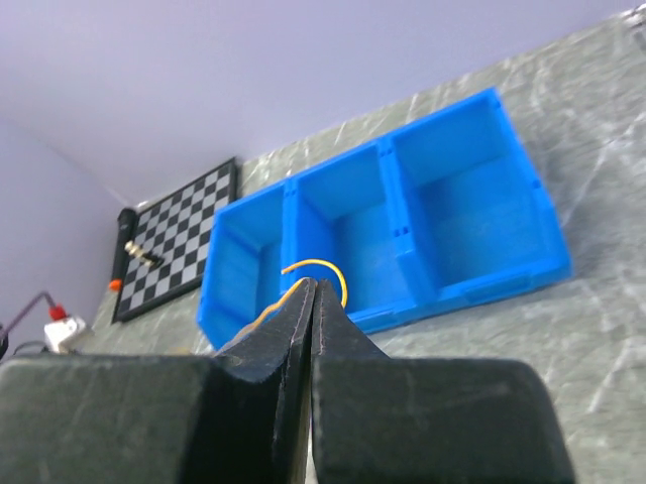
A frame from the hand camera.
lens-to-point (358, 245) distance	0.612 metres
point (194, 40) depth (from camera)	0.692 metres
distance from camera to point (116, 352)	0.785 metres
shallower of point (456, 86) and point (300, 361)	point (300, 361)
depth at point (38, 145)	0.923 metres
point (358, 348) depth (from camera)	0.084 metres
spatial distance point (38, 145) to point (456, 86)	0.937 metres
